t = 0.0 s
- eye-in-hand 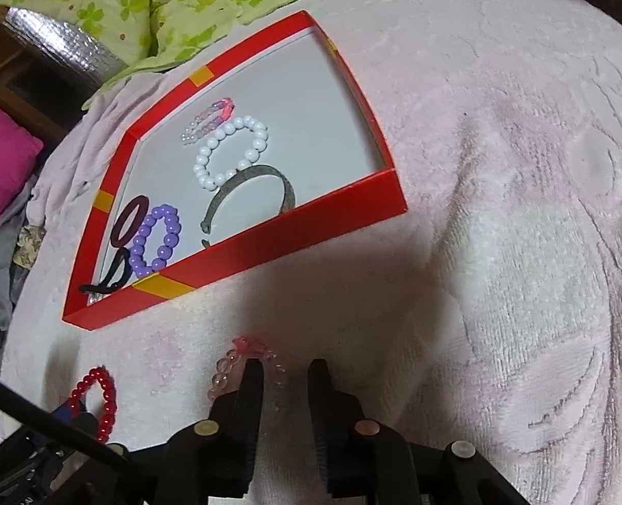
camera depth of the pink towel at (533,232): 108 millimetres
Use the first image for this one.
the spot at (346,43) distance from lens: 243 millimetres
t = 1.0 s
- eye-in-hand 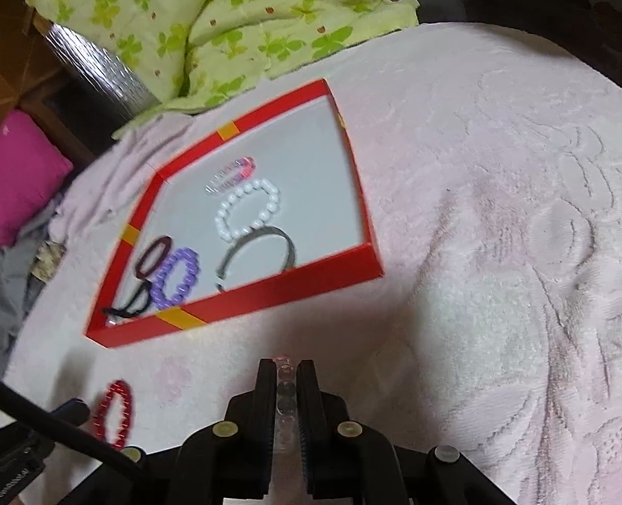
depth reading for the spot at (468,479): 53 millimetres
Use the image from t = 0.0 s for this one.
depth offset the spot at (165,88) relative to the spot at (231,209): 294 millimetres
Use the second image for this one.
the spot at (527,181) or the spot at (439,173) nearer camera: the spot at (527,181)
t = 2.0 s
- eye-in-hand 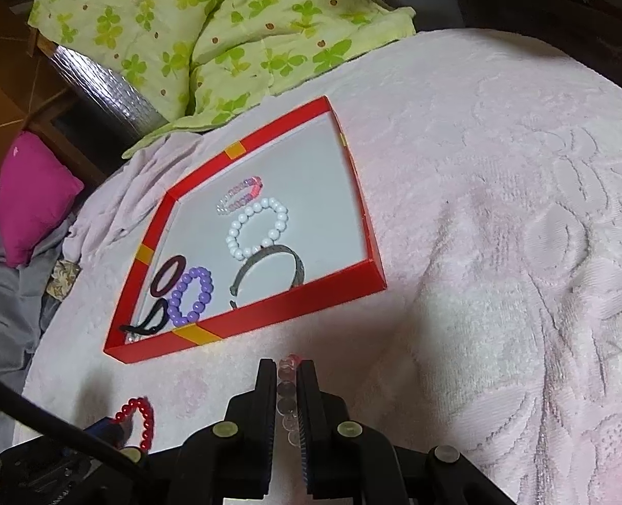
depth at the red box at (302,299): 185 millimetres
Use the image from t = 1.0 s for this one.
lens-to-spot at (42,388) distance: 285 millimetres
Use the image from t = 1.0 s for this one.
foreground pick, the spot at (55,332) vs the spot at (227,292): the spot at (227,292)
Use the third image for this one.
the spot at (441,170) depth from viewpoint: 226 millimetres
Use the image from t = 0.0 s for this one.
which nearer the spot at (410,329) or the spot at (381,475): the spot at (381,475)
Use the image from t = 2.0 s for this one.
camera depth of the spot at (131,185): 571 millimetres
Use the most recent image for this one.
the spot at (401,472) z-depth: 59 millimetres
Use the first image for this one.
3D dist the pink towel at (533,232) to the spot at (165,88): 594 millimetres
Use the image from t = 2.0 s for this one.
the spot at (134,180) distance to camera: 570 millimetres
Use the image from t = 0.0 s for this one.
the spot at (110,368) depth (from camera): 187 millimetres
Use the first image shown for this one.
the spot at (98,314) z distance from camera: 189 millimetres
